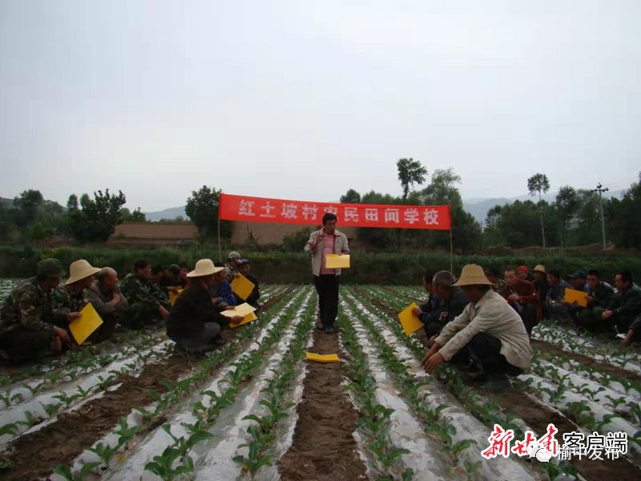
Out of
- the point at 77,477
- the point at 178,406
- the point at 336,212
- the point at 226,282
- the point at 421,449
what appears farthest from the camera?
the point at 336,212

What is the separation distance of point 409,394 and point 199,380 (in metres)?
1.95

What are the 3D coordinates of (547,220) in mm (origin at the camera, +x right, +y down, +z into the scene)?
(31958, -2762, 58844)

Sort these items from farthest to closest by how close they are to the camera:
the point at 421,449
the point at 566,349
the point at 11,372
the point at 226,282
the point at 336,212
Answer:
the point at 336,212 → the point at 226,282 → the point at 566,349 → the point at 11,372 → the point at 421,449

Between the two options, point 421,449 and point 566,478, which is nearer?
point 566,478

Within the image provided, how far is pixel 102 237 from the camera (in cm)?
3469

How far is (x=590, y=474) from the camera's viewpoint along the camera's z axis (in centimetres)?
233

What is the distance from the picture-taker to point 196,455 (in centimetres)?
248

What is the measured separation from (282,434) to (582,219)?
70245 millimetres

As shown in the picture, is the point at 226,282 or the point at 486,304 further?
the point at 226,282

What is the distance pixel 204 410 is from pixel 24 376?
7.05 feet

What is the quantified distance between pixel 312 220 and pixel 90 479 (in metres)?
13.8

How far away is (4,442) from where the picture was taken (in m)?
2.62

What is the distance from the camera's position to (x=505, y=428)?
2715mm

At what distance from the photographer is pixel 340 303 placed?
446 inches

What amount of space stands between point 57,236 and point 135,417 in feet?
149

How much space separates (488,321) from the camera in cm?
361

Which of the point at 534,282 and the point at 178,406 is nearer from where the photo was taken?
the point at 178,406

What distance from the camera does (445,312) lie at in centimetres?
492

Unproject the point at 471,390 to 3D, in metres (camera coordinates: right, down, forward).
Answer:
(1.30, 1.29, 3.61)

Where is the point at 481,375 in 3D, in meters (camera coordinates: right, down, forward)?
(1.51, 1.27, 3.92)

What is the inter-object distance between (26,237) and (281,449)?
188 ft

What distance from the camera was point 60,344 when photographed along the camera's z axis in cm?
459
